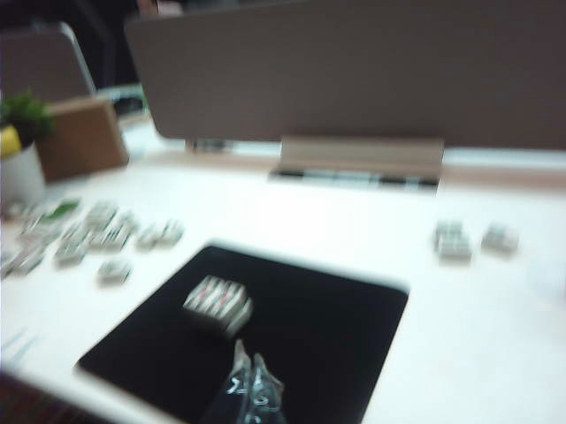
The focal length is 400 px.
Point (332, 122) has a depth from the camera of 92 cm.
The box at (84, 136) has a depth from the camera of 105 cm.
Point (232, 254) has a depth from the camera of 68 cm.
The potted plant at (18, 169) has a depth from the camera of 93 cm.
Point (552, 193) has a depth from the camera of 72 cm.
Point (320, 115) has a depth from the camera of 93 cm.
Looking at point (255, 358) and point (454, 240), the camera sits closer to point (255, 358).
